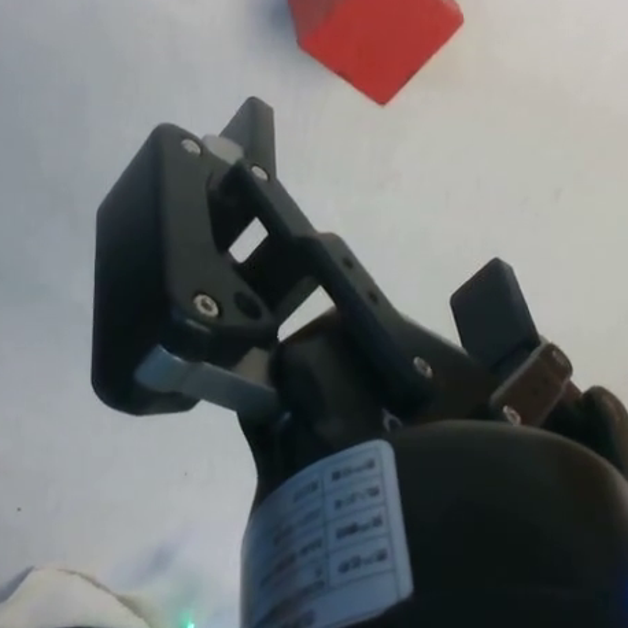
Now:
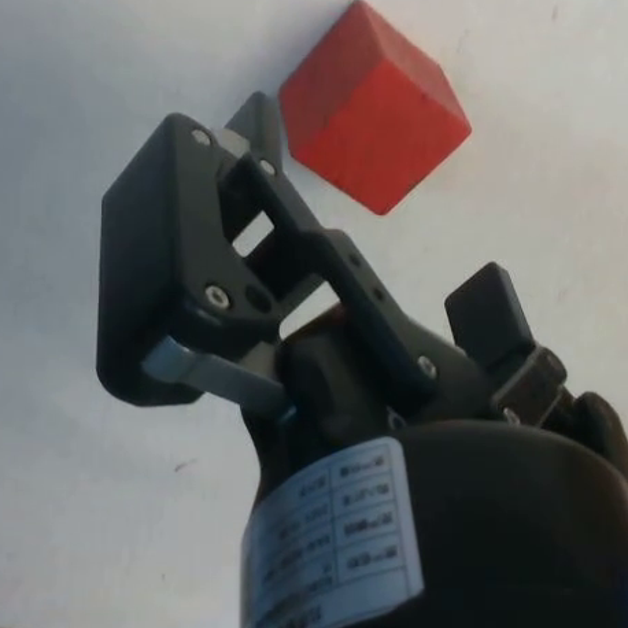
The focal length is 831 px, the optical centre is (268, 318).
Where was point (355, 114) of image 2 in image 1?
[356, 4]
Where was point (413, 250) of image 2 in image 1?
[415, 149]
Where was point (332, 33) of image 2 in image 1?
out of view
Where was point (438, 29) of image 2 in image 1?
out of view
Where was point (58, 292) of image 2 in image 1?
[85, 192]
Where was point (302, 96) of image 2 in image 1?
out of view
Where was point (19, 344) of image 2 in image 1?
[51, 243]
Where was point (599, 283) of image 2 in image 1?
[592, 182]
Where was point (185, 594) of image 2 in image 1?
[206, 491]
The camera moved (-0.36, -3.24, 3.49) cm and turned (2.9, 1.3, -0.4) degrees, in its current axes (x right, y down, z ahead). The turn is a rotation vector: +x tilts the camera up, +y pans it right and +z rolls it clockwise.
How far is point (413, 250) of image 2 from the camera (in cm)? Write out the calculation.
In image 1: (415, 149)
Lens distortion: small
Corrected for the turn = (415, 149) rotated by (-2.9, -1.3, 0.4) degrees = (395, 194)
Disparity in y = 194 - 250 = -56 px
Pixels from centre = 194 - 318 = -124 px
Depth = (focal length * move down - pixels from centre * move ahead) / disparity = (831 * (-3.24) - (-124) * 3.49) / (-56) = (-2692.44 - (-432.76)) / (-56) = -2259.68 / (-56) = 40.4 cm
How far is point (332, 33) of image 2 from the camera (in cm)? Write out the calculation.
In image 1: out of view, so can't triangulate
Depth ≈ 32.6 cm
